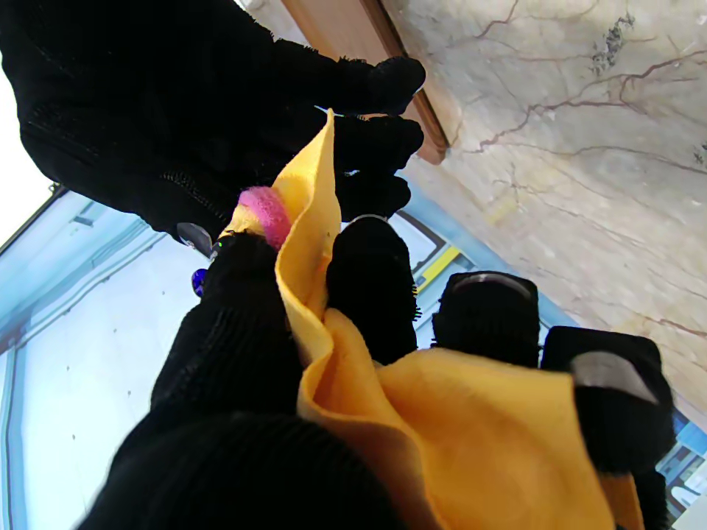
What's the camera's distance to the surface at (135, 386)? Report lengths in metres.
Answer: 0.640m
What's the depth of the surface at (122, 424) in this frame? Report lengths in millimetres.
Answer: 605mm
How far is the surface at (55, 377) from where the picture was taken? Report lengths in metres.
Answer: 0.731m
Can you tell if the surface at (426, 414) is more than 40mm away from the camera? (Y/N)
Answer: Y
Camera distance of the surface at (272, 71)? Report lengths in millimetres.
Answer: 177mm
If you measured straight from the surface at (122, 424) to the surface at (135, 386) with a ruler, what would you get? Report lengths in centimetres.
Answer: 5.8cm
